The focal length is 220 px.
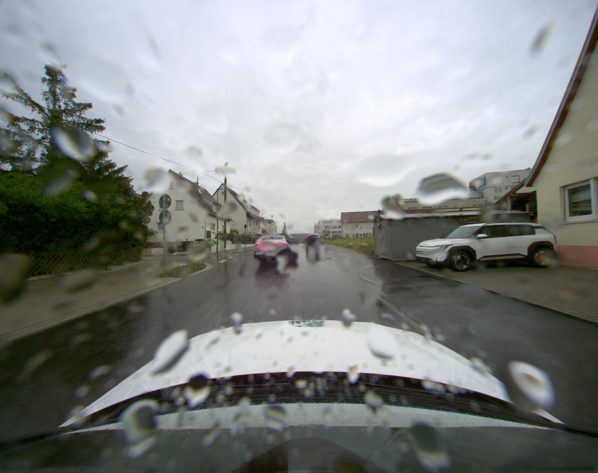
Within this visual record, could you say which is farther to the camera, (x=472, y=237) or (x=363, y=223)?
(x=363, y=223)

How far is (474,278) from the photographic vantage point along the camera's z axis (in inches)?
242

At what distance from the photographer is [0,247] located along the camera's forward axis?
6.62 m

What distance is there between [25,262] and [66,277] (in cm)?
139

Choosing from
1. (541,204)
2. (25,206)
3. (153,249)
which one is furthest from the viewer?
(153,249)

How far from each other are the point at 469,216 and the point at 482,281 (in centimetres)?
685

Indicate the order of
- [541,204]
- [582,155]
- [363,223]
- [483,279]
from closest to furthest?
[483,279]
[582,155]
[541,204]
[363,223]

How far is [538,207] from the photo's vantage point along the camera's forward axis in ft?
30.2

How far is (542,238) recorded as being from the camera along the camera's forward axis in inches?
293

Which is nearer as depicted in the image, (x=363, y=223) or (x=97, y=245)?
(x=97, y=245)

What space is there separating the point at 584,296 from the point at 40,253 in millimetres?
14395

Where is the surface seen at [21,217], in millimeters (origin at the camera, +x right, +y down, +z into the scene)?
(-8397, -523, 6679)

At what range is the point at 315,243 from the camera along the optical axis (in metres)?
22.6

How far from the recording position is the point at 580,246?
750 cm

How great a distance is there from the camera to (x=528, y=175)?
9409 millimetres

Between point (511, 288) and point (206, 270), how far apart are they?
414 inches

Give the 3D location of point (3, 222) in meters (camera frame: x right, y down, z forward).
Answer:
(-8.30, -0.35, 6.21)

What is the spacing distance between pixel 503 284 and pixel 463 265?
2.05 metres

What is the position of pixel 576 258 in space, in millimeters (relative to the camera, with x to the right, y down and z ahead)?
(9376, 772, 7671)

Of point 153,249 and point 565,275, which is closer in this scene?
point 565,275

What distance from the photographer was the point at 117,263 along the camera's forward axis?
10536 millimetres

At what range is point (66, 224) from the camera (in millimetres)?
7820

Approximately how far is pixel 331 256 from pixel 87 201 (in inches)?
507
